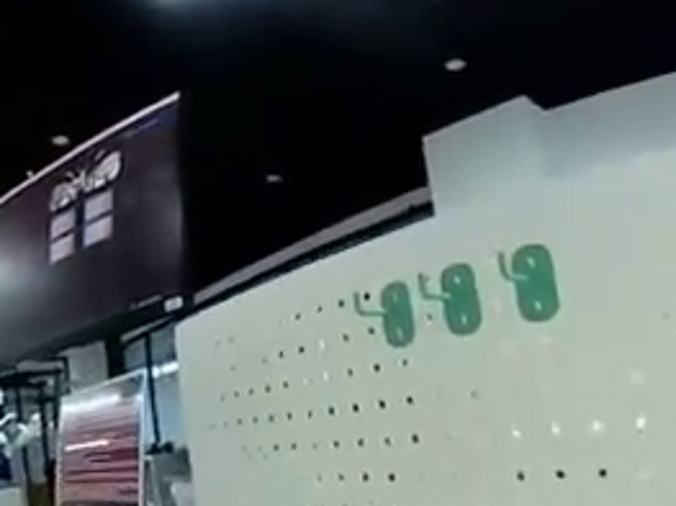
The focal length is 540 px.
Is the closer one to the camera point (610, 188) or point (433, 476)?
point (610, 188)

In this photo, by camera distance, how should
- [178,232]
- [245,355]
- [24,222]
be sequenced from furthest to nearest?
[24,222] > [178,232] > [245,355]

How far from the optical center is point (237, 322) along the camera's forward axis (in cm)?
50.1

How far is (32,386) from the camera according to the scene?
13.301 ft

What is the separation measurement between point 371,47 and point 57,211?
214.6 cm

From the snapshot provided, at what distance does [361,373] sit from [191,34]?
2.501 meters

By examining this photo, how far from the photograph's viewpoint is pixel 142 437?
774 mm

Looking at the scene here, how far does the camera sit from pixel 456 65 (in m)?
2.791

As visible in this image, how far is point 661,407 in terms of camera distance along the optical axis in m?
0.233

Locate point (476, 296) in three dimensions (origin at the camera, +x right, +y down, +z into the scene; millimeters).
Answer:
(84, 25, 323)

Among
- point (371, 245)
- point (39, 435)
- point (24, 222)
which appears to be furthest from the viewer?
point (39, 435)

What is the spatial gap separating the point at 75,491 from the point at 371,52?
2464 millimetres

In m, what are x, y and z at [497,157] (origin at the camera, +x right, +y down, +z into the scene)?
(0.869, -0.567, 2.960)

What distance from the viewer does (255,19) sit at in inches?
95.92

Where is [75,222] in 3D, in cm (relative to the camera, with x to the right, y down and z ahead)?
(-44.1, -7.7, 85.3)

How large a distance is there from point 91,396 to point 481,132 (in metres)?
2.681

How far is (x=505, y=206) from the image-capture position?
0.316m

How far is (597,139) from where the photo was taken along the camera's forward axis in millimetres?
2744

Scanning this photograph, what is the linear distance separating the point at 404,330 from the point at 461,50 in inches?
104.40

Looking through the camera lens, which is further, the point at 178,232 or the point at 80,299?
the point at 80,299

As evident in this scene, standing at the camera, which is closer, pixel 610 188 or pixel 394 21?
pixel 610 188

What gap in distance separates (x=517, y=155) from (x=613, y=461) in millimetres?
2839

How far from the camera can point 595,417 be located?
258mm
